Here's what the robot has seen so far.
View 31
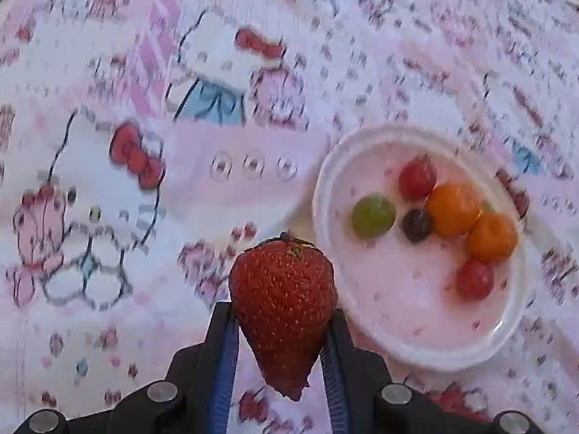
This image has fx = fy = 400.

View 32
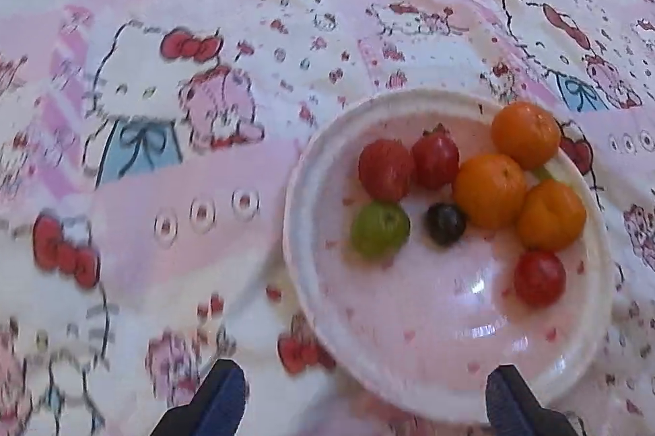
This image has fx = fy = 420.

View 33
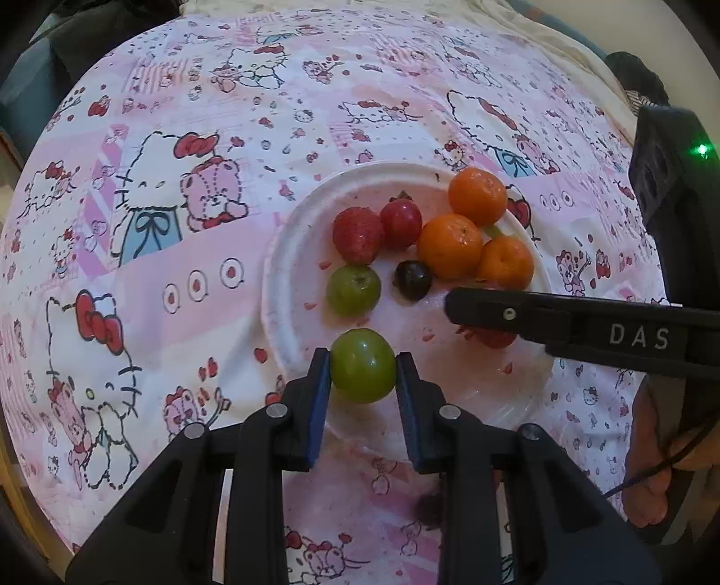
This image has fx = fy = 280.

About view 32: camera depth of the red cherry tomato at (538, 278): 22 cm
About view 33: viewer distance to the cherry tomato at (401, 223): 17 cm
